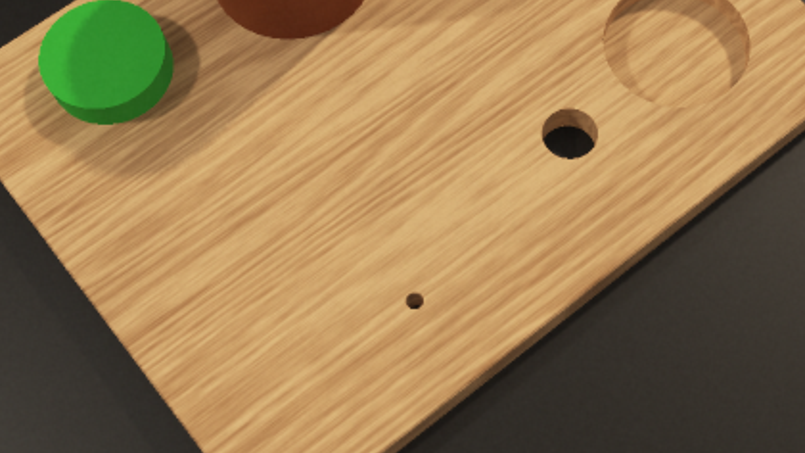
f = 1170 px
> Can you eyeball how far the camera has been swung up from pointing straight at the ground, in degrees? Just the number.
24
